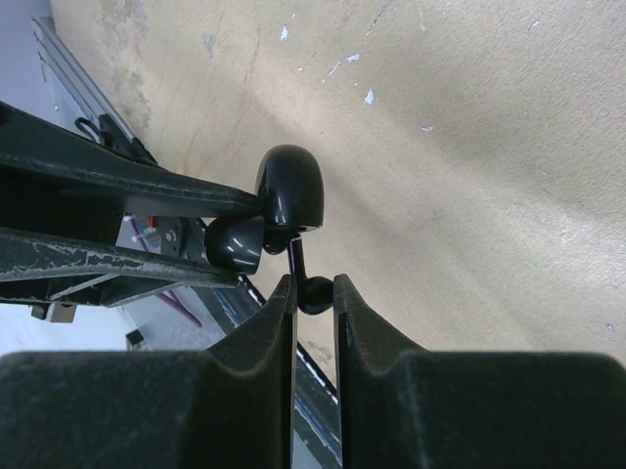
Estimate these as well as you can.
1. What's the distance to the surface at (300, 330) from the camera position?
13.7 inches
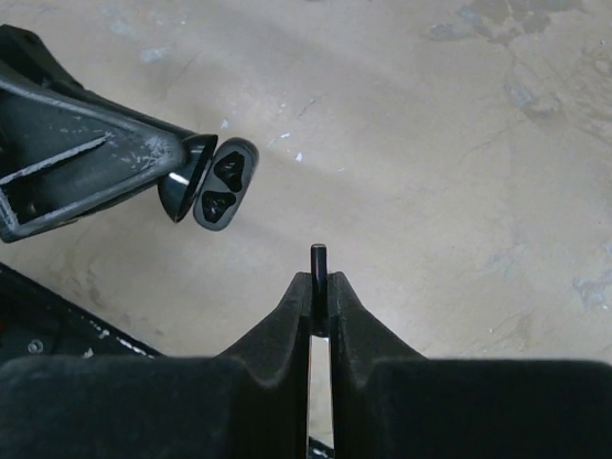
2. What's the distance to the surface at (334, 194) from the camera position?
14.7 inches
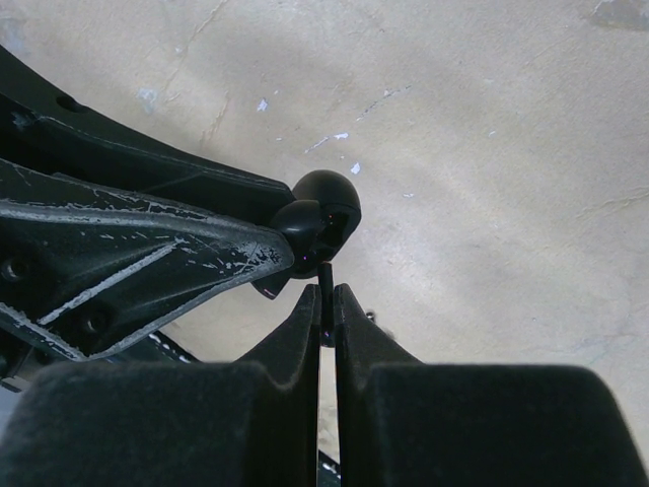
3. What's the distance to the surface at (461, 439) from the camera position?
1.2 inches
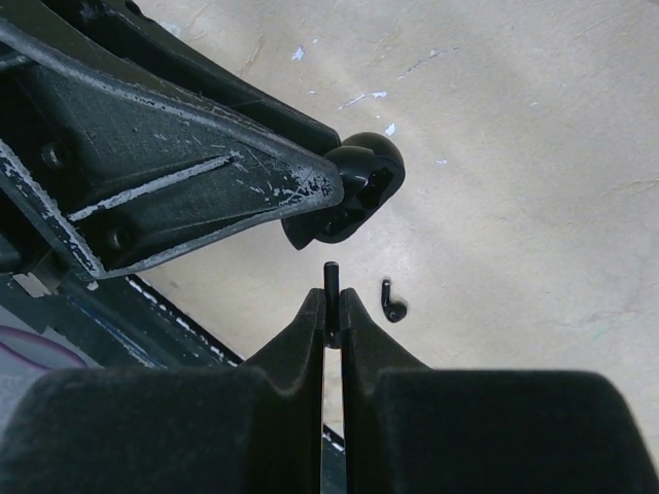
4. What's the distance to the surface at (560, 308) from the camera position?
10.9 inches
